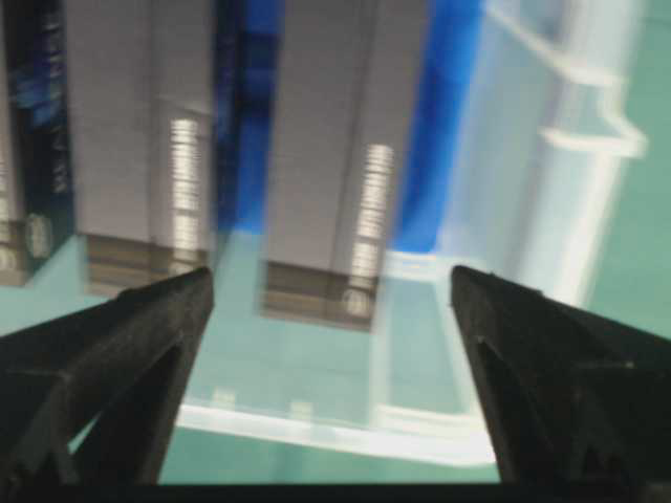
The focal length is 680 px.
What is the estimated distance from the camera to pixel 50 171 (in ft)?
1.014

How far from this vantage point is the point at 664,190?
384 millimetres

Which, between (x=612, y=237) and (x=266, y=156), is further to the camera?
(x=612, y=237)

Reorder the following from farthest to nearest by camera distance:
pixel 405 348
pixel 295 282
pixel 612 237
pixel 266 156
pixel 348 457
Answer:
pixel 348 457, pixel 612 237, pixel 266 156, pixel 405 348, pixel 295 282

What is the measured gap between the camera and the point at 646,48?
1.156 feet

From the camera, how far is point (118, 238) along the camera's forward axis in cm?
28.3

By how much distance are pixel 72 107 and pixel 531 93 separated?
0.175 m

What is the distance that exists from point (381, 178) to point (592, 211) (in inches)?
3.20

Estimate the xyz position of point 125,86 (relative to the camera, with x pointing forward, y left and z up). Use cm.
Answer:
(25.6, 7.8, 6.5)

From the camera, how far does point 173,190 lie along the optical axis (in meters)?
0.273

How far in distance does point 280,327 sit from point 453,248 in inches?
3.80

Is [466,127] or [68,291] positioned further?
[68,291]

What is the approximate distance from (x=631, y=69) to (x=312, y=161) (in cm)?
19.9

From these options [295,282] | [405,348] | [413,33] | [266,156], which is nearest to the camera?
[413,33]

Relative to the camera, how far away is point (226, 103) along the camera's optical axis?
283 millimetres

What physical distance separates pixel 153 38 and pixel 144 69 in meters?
0.012

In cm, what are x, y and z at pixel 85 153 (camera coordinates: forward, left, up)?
(26.8, 9.7, 4.2)

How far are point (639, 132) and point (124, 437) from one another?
1.111ft

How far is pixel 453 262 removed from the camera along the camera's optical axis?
346mm

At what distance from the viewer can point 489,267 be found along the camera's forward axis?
0.295m

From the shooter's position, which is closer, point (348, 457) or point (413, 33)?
point (413, 33)

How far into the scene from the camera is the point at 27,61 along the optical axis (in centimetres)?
27.5

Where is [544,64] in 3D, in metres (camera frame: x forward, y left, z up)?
(0.240, -0.075, 0.069)
